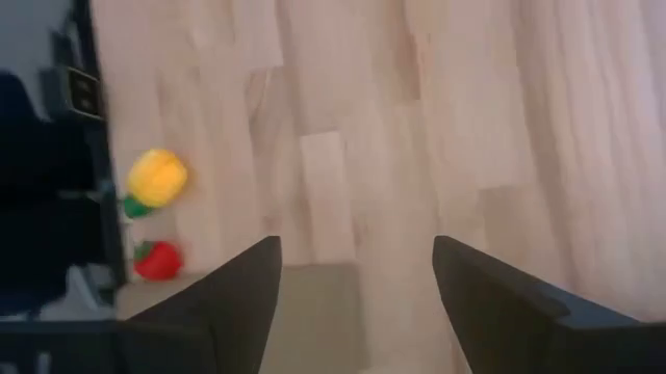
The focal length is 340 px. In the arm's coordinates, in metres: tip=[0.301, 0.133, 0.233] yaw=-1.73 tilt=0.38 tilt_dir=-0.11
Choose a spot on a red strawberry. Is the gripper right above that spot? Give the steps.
Red strawberry: at (158, 261)
Going straight down, the gripper lands at: (343, 212)
Gap right in the picture ≈ -0.182 m
Gap up in the picture ≈ -0.047 m
Picture right, in the arm's axes = (cos(yaw), sin(yaw)) = (cos(-1.73), sin(-1.73)) = (-0.159, -0.987)
Picture up, in the arm's axes = (-sin(yaw), cos(yaw)) = (0.987, -0.159)
Move = gap right · picture right + gap up · picture up = -0.182 · (-0.159, -0.987) + (-0.047) · (0.987, -0.159) = (-0.017, 0.187) m
Target = tip + move = (0.301, 0.133) + (-0.017, 0.187) = (0.284, 0.320) m
Length of the move = √((-0.017)² + 0.187²) = 0.188 m
Lined up (within 0.02 m)? 0.188 ≥ 0.02, so no
